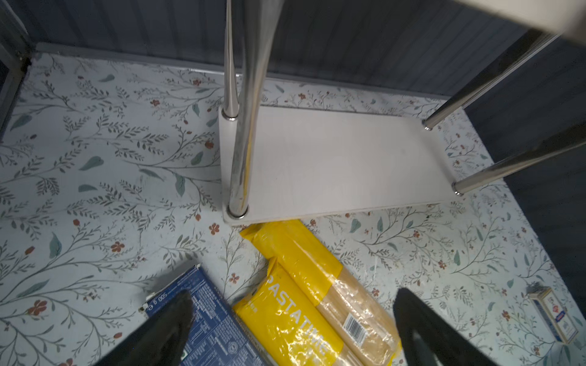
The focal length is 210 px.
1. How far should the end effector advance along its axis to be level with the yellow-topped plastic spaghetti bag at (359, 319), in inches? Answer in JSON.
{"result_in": 5.3}
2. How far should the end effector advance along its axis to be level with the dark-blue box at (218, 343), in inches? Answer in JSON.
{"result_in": 3.3}
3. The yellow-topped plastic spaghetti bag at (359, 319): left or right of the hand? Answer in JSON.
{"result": "right"}
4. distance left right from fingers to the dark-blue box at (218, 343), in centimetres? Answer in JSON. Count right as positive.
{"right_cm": -9.0}
